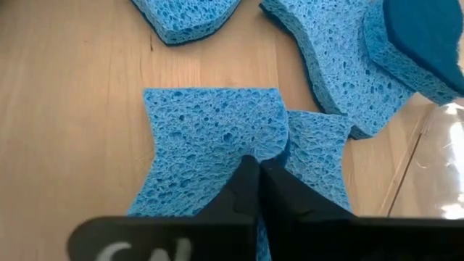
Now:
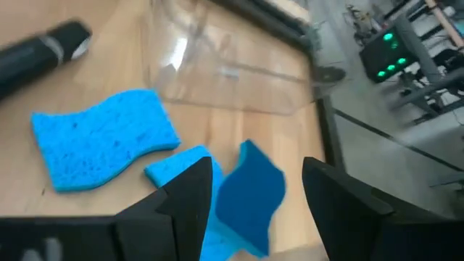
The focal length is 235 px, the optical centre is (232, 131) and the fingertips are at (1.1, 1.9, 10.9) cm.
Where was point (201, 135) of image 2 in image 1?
out of view
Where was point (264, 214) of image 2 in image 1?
[447, 41]
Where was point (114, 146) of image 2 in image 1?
out of view
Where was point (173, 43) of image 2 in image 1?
out of view
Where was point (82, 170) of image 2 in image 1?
[191, 3]
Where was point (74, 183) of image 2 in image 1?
[186, 24]
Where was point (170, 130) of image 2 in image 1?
out of view
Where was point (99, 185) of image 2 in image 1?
[215, 28]
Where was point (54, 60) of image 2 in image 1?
out of view
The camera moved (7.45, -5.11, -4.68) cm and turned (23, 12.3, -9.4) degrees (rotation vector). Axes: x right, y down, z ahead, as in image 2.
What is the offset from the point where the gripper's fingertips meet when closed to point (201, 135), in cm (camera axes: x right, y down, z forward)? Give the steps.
In image 1: out of view, so can't triangulate
Depth by eye ≈ 27.6 cm
Right of the camera = (x − centre x) × depth ÷ focal length = (201 − 232) × 27.6 ÷ 235 = -3.6 cm
Down from the camera = (y − centre y) × depth ÷ focal length = (135 − 131) × 27.6 ÷ 235 = 0.5 cm
Offset = (right, down, depth) − fingertips = (-3.6, 0.5, 27.6) − (1.1, 1.9, 10.9) = (-4.7, -1.4, 16.7) cm
Between the fingers? no
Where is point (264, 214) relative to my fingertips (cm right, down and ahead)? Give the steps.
In image 1: (447, 41)
Lens distortion: small
With the camera's turn undone = (447, 41) rotated by (-23, -12.3, 9.4) degrees = (365, 171)
Disparity in x = 365 − 264 = 101 px
Pixels from centre = 365 − 232 = 133 px
Depth = (focal length × move right − pixels from centre × move ahead) ÷ disparity = (235 × 7.45 − 133 × (-4.68)) ÷ 101 = (1750.75 − (-622.44)) ÷ 101 = 2373.19 ÷ 101 = 23.5 cm
Right of the camera = (x − centre x) × depth ÷ focal length = (264 − 232) × 23.5 ÷ 235 = 3.2 cm
Down from the camera = (y − centre y) × depth ÷ focal length = (214 − 131) × 23.5 ÷ 235 = 8.3 cm
Offset = (right, down, depth) − fingertips = (3.2, 8.3, 23.5) − (1.1, 1.9, 10.9) = (2.1, 6.4, 12.6) cm
Between the fingers? no
